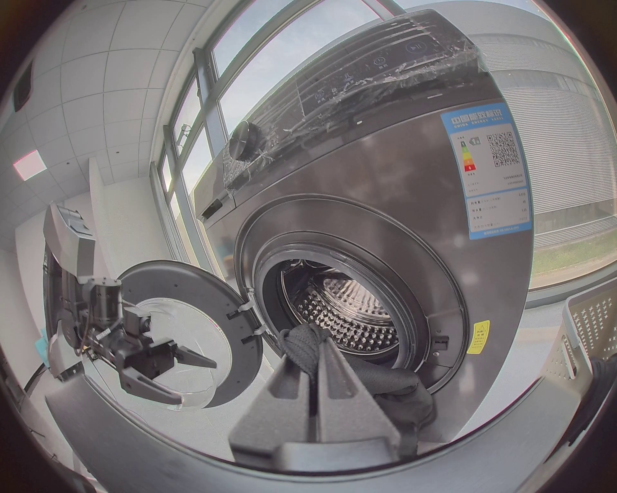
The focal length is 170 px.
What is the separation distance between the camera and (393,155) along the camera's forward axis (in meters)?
0.128

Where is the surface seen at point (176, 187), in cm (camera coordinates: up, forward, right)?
(94.6, 216.7, -213.9)

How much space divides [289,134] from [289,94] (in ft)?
0.189

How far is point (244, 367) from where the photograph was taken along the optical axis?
0.368 metres

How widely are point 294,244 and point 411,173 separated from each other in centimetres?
17.4

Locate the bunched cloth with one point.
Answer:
(385, 385)

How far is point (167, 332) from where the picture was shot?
0.282 meters

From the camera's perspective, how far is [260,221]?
0.267 metres

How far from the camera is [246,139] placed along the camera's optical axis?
20.0cm

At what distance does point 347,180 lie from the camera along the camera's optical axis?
161 millimetres

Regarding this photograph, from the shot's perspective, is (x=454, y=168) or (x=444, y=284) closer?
(x=454, y=168)

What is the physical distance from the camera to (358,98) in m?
0.117

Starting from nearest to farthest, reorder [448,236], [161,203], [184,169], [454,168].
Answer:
[454,168], [448,236], [184,169], [161,203]

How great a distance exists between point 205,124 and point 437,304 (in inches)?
73.97

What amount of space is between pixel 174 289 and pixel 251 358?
25.8 centimetres

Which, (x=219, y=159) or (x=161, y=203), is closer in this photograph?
(x=219, y=159)

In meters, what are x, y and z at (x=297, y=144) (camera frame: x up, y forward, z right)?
(0.116, 0.171, -0.013)

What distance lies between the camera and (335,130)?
145mm
